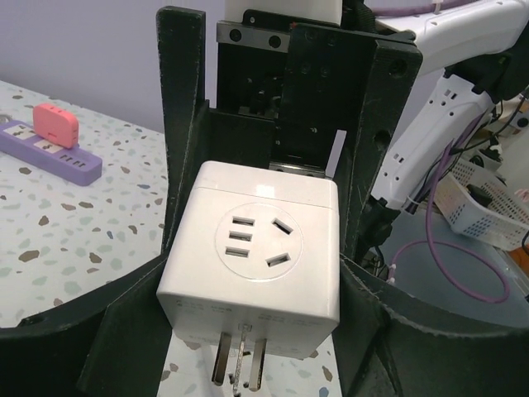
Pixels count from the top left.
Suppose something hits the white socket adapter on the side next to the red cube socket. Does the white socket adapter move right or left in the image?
right

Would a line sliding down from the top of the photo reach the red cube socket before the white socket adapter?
yes

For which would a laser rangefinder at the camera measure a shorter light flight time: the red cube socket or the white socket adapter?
the white socket adapter

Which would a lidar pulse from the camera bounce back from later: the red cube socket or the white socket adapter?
the red cube socket

